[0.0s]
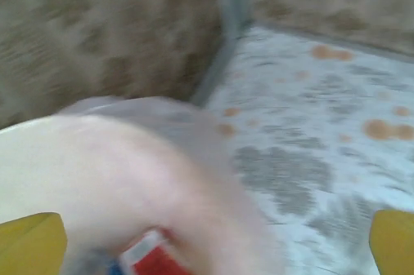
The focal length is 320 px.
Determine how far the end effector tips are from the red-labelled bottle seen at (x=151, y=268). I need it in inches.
12.6 in
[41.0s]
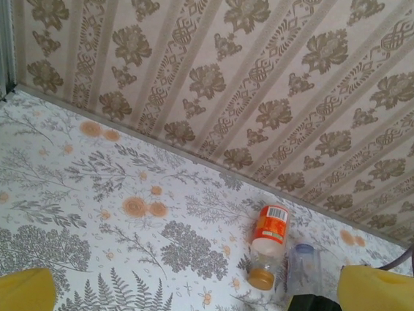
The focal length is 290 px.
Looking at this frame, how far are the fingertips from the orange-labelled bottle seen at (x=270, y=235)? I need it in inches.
17.3 in
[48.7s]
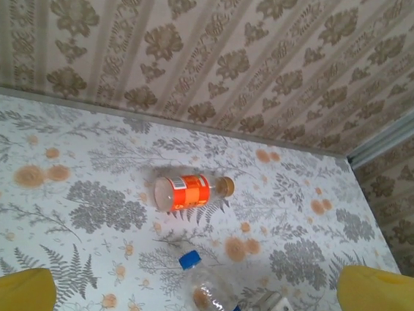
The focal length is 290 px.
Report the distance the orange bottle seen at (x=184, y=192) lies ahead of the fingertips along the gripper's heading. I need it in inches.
13.3 in
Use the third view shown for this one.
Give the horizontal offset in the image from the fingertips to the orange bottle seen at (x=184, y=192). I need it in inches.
0.5 in left
